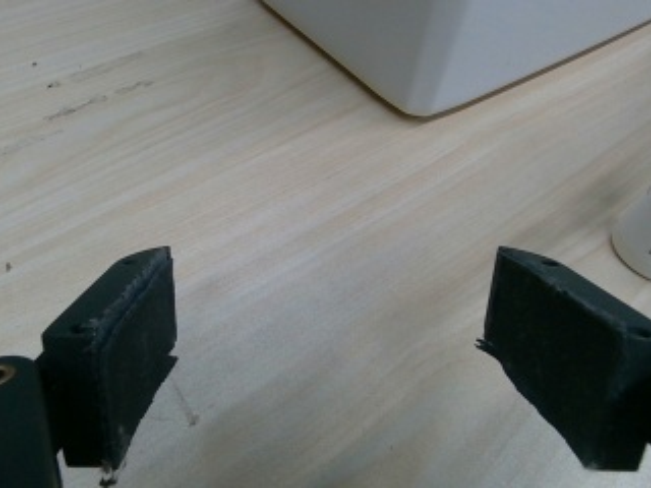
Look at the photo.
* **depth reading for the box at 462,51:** 6.7 inches
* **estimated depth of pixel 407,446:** 4.8 inches
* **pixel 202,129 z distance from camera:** 7.6 inches
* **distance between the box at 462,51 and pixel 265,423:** 5.8 inches
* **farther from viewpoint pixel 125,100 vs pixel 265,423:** Pixel 125,100
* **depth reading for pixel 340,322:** 5.6 inches
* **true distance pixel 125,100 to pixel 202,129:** 1.7 inches
